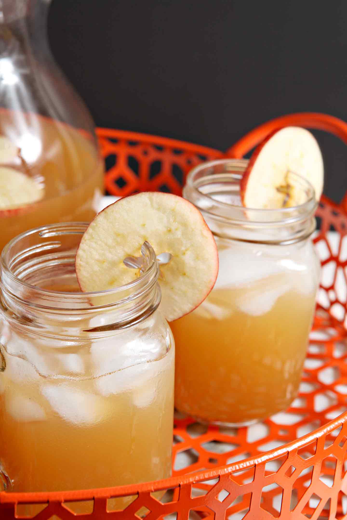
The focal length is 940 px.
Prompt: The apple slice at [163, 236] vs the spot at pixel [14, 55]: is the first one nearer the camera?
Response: yes

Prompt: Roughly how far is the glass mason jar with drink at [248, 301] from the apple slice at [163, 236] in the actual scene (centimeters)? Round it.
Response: It's about 8 centimeters.

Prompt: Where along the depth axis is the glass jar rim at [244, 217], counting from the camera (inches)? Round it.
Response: It's about 20 inches away.

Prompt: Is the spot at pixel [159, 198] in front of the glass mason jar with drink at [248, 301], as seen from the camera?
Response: yes

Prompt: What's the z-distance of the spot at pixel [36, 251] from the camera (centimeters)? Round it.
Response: The spot at pixel [36, 251] sits about 47 centimeters away.

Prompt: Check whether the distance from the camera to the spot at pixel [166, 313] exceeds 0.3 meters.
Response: yes

